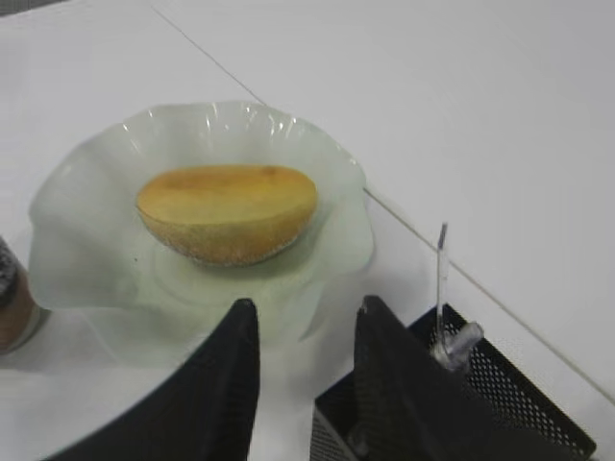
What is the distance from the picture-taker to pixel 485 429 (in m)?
0.065

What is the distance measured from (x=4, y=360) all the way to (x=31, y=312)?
0.034 metres

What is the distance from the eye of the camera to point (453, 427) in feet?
0.217

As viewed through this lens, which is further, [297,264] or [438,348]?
[297,264]

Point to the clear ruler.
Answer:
(442,274)

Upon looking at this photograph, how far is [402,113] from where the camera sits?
47.1cm

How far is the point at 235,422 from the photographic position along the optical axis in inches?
3.47

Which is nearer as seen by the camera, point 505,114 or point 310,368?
point 310,368

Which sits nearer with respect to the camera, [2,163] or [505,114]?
[2,163]

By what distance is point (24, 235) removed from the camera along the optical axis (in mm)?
357

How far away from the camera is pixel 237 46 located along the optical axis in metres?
0.549

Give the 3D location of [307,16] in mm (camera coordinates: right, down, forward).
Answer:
(-2, -248, 601)

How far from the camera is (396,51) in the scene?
551 millimetres

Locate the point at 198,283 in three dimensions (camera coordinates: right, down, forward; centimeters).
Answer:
(-7.7, 5.0, 32.8)

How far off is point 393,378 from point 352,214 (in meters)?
0.232

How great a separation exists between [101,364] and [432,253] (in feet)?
0.784

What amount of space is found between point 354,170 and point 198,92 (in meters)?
0.227

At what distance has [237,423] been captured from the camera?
0.293 ft
